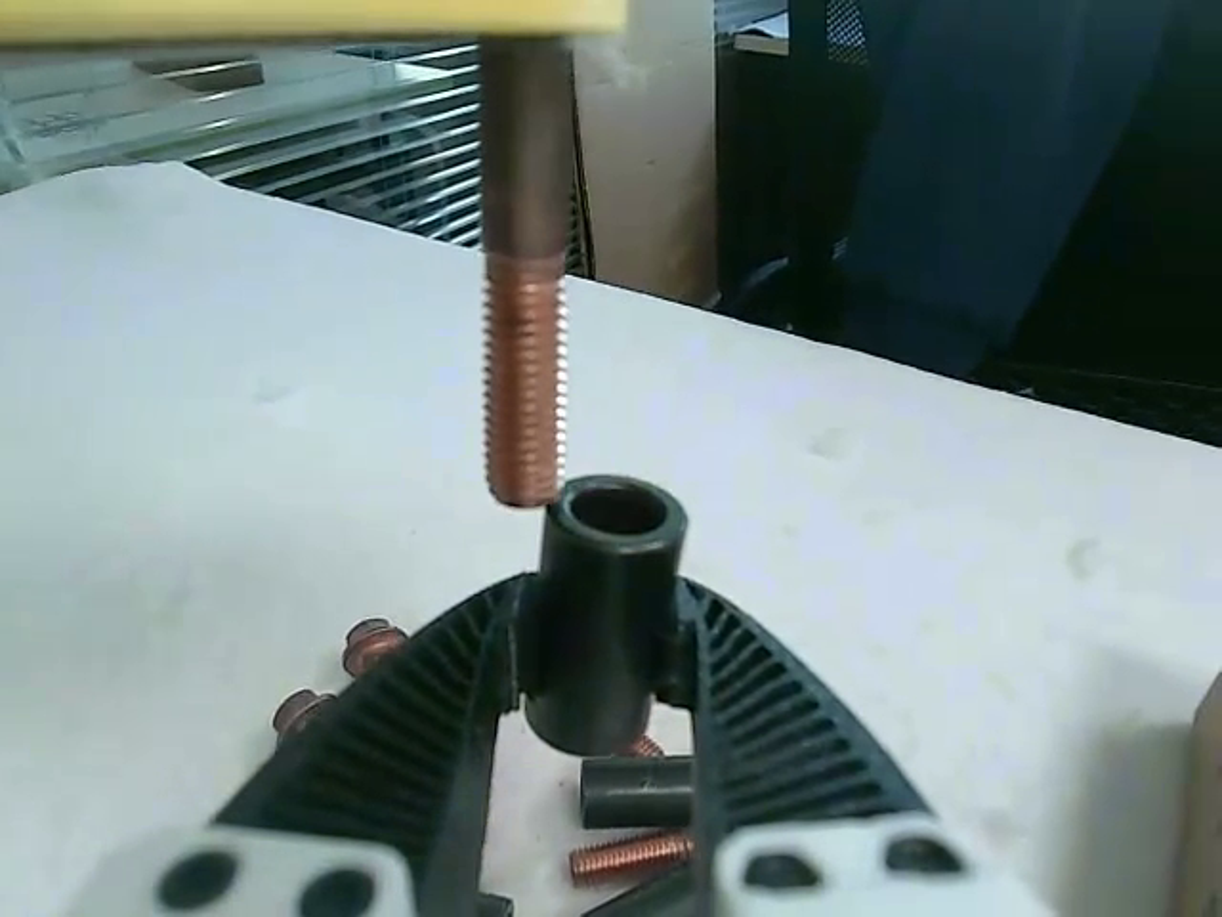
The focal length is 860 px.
Would the sleeve make it through a 1.2 in-wide passage? Write 1 for yes and 0 for no.
Answer:
1
The sleeve: how long? In inches, please. Tell me briefly.
Answer:
Around 1.6 in long.
distance from camera to the bolt? In inches, please. Tell me briefly.
Answer:
Depth: 3.9 in.
